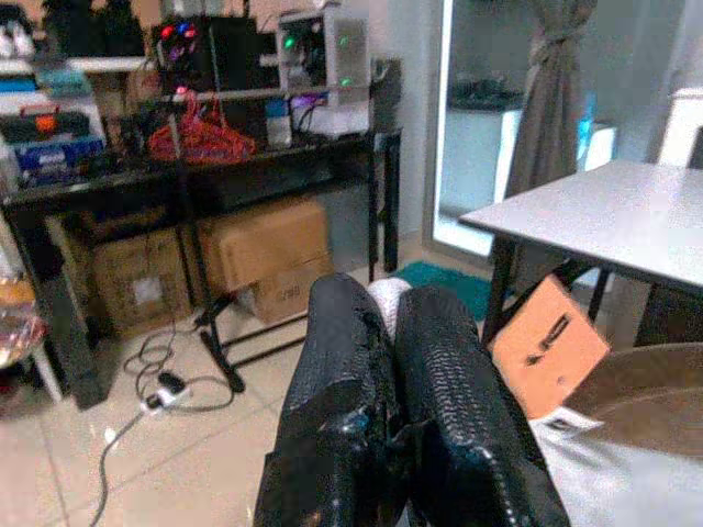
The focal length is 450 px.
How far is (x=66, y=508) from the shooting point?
1071mm

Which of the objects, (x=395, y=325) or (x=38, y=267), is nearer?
(x=395, y=325)

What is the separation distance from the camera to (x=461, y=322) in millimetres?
77

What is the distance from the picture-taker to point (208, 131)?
3.991ft

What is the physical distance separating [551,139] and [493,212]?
0.867 metres

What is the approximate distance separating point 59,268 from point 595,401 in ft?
4.382

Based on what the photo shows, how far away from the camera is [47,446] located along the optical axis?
1.247 m

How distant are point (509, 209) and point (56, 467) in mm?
1309

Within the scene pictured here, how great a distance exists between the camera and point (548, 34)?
56.31 inches

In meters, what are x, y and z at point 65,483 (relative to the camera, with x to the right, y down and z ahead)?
(-0.737, 0.571, 1.134)

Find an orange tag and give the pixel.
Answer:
(547, 343)

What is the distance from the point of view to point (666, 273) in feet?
1.866

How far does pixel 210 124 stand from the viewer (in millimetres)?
1290

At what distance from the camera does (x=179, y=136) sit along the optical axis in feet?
4.037

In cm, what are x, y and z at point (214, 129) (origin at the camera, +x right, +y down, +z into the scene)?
(-37.6, -35.7, 120.2)

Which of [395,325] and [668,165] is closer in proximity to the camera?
[395,325]

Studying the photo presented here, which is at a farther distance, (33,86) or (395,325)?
(33,86)

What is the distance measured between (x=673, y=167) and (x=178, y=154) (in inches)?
49.72
